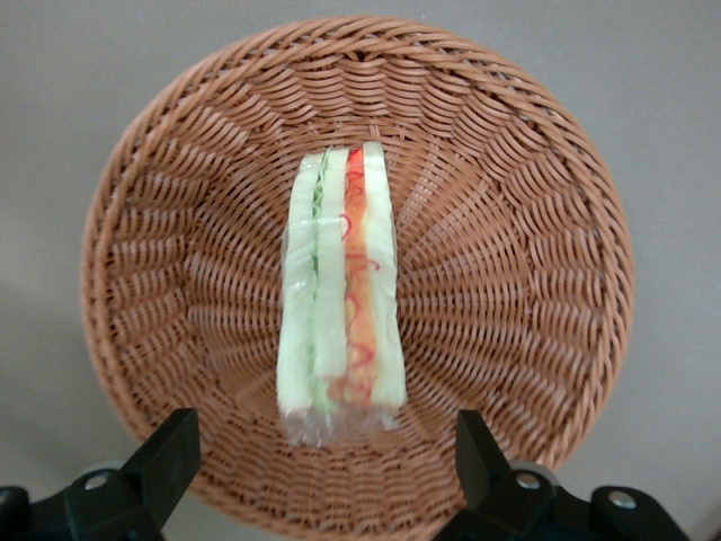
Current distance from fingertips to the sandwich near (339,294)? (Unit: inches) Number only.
1.8

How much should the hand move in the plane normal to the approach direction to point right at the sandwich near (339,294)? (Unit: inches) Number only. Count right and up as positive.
[0.1, 1.7]

